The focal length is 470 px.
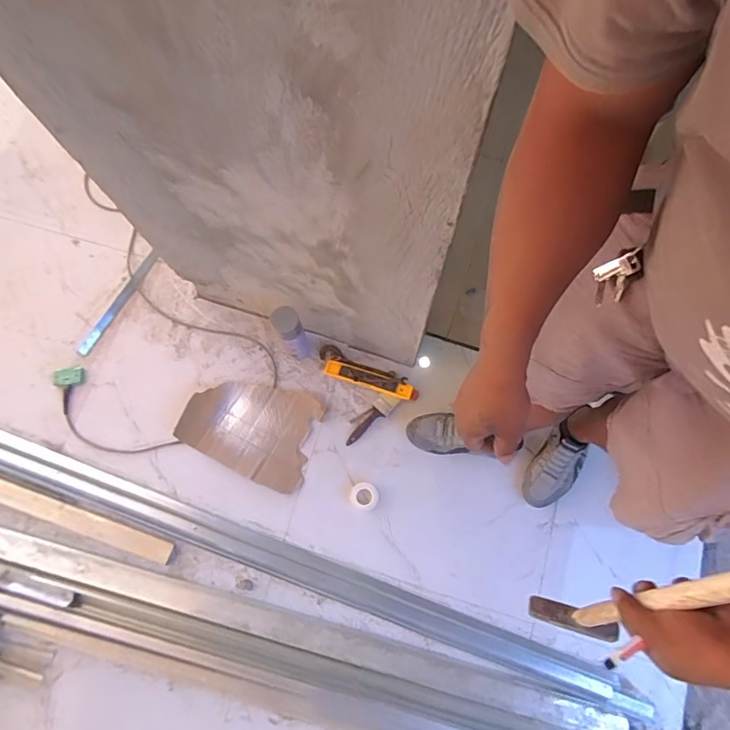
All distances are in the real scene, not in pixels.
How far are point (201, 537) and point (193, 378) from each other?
0.40 meters

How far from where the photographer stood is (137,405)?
1.22 metres

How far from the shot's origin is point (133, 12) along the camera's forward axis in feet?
1.60

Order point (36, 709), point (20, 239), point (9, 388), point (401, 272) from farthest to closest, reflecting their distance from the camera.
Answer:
point (20, 239) → point (9, 388) → point (36, 709) → point (401, 272)

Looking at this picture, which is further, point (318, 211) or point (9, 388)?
point (9, 388)

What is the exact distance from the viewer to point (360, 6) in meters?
0.40

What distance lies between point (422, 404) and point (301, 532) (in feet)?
1.39

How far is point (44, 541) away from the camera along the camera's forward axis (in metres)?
1.10

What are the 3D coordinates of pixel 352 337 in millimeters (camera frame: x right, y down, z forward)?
(-30, -67, 1163)

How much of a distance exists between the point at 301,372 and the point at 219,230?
44.5 cm

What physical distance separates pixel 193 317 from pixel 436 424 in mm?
693

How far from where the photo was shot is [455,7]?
374 mm

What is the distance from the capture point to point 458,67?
0.42 m

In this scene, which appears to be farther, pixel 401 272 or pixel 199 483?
pixel 199 483

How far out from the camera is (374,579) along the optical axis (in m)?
1.07

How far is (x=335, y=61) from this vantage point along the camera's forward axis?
456 millimetres

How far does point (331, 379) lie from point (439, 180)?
71.7cm

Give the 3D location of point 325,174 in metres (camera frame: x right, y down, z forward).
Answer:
(-0.050, -0.244, 0.618)

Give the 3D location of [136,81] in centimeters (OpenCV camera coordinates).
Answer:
(-27.1, -33.6, 57.8)

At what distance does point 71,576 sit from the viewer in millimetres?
1069

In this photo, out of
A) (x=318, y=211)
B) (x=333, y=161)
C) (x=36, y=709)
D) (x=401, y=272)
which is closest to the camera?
(x=333, y=161)

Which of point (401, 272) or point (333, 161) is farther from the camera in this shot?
point (401, 272)

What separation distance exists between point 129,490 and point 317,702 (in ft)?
2.12
